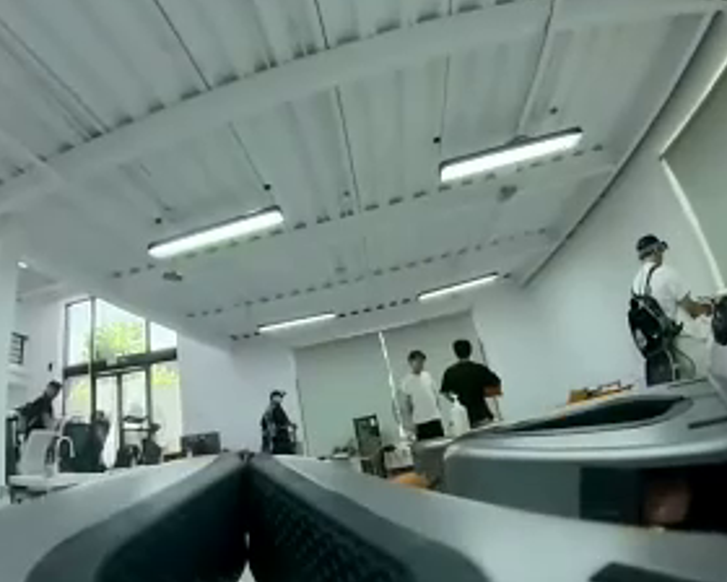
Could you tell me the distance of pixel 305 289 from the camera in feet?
17.234

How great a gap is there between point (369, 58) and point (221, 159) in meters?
1.274

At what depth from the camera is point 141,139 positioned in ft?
6.374

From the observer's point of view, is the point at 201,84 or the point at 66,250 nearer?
the point at 201,84

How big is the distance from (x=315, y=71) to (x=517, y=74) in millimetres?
1505

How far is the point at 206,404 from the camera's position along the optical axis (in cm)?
510.3

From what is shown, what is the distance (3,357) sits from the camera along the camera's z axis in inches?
81.51

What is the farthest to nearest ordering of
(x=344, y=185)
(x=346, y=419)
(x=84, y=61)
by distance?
(x=346, y=419)
(x=344, y=185)
(x=84, y=61)

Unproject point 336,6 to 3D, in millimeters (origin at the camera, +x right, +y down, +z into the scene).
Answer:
(-62, -1453, 1757)

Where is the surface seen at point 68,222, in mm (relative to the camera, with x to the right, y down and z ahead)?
(-2461, -573, 2665)

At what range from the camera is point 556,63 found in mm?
2550

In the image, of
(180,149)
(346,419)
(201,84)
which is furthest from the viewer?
(346,419)

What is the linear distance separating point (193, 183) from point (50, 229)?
1439mm

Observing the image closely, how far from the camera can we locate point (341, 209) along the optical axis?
145.38 inches

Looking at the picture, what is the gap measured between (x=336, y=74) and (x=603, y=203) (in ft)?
13.028

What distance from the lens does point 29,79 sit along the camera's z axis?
1421 mm

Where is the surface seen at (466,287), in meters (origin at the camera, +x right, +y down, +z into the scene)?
(1.395, -0.046, 5.532)

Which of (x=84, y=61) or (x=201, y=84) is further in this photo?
(x=201, y=84)

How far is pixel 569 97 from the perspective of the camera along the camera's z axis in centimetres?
294.9

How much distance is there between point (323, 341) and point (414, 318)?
1286 millimetres

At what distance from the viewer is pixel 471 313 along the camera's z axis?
5705mm

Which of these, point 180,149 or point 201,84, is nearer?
point 201,84

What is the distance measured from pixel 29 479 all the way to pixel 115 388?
2.995 metres
